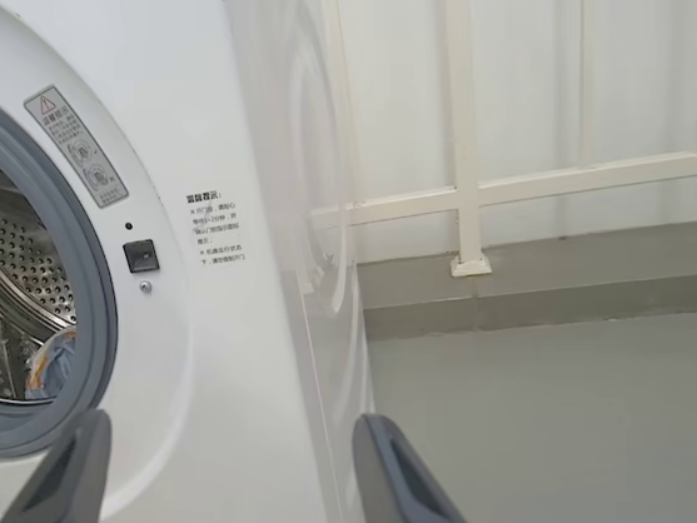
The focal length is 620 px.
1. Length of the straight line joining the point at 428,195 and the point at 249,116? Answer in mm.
About 855 mm.
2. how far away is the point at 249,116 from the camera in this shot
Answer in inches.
14 in from the camera.
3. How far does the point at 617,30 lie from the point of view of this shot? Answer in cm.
The camera is 114 cm from the point at 617,30.
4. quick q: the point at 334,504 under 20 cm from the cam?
Nope
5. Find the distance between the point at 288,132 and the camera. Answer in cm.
It's 44 cm away.
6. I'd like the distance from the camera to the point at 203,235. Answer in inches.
15 in or so.
